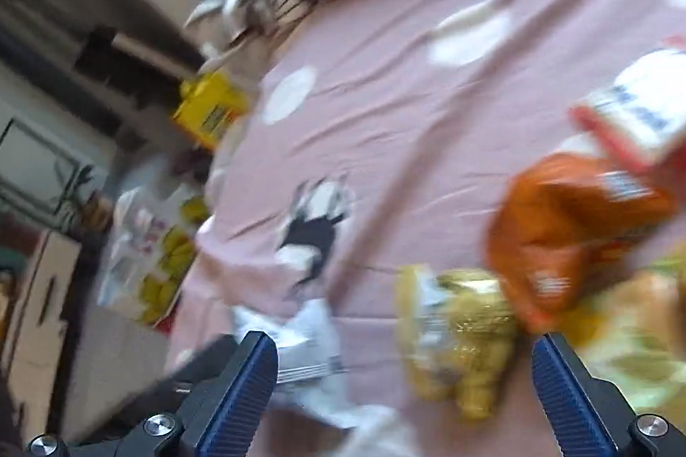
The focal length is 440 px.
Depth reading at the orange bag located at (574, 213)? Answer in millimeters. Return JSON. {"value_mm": 170}
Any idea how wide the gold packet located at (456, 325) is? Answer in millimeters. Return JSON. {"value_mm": 52}
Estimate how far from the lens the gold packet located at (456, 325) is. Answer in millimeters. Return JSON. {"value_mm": 175}
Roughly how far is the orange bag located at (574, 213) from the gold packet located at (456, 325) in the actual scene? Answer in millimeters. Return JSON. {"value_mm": 67}
